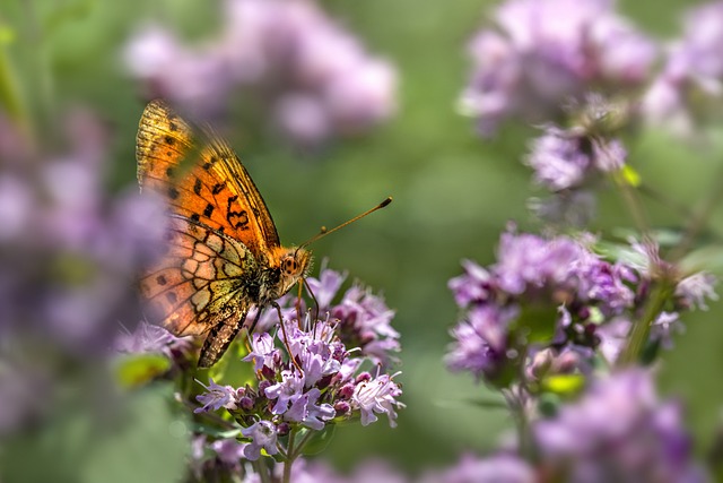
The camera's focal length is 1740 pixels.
Question: Need the flower cluster at (554, 307)'s length. Reply in plain English.
Answer: At its longest, the flower cluster at (554, 307) measures roughly 0.027 m.

Question: Please estimate how far the flower cluster at (554, 307) lies from the purple flower at (572, 157). Reply in plain English.
Answer: Measured in 3D, the distance from the flower cluster at (554, 307) to the purple flower at (572, 157) is 0.030 m.

Question: Compute the depth of the flower cluster at (554, 307) in camera coordinates. Reply in plain English.
Answer: The range from the camera to the flower cluster at (554, 307) is 0.172 m.

Question: length the purple flower at (572, 157) please
Reply in plain English.
Answer: Measured along its longest side, the purple flower at (572, 157) is about 0.011 m.

Question: what length is the butterfly at (208, 235)
Reply in plain English.
Answer: At full length, the butterfly at (208, 235) measures close to 0.027 m.

